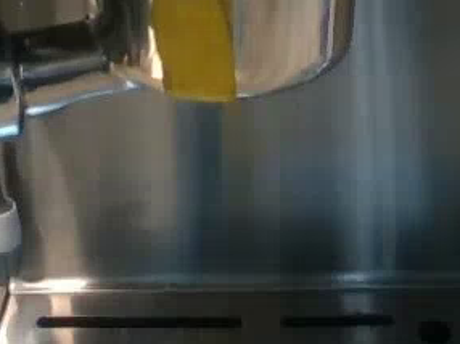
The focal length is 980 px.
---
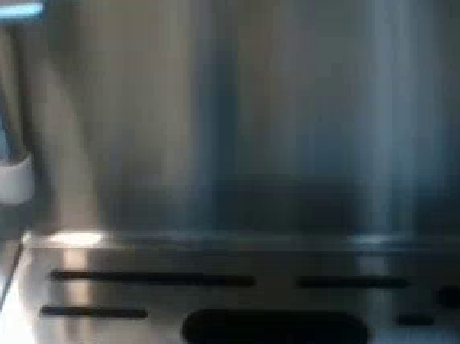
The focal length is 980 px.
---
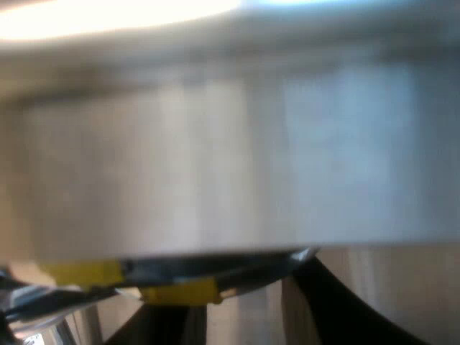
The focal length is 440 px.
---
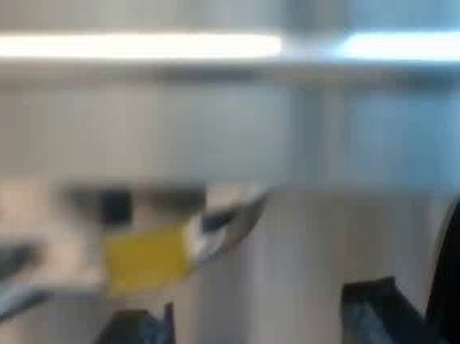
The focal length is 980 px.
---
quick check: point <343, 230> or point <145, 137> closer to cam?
point <145, 137>
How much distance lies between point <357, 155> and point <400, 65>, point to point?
approximately 10 mm
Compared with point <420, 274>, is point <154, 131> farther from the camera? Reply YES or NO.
NO
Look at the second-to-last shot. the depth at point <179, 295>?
approximately 84 mm
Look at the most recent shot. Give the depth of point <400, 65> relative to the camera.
approximately 94 mm
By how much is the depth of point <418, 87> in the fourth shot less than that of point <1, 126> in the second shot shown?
208 mm
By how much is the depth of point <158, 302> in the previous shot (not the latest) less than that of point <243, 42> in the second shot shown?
201 mm
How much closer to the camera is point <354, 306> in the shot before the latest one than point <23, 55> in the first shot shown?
137 mm
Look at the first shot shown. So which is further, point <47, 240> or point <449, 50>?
point <47, 240>
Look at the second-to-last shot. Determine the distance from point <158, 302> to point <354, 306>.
approximately 36 mm
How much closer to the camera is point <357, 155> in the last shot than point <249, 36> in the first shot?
97 mm
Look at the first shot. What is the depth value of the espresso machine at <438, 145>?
approximately 301 mm
